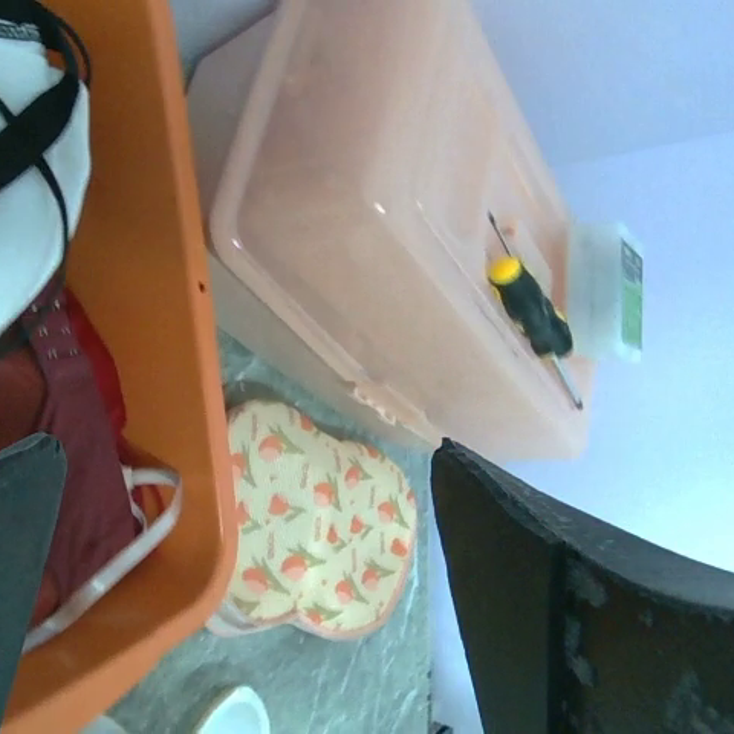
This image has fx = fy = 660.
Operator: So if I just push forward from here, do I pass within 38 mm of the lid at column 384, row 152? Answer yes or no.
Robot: No.
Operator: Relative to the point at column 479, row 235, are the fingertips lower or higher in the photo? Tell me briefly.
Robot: The fingertips are lower in the photo.
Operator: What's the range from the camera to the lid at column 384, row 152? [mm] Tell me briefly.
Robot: 344 mm.
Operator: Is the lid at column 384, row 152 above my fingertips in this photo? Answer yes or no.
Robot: Yes.
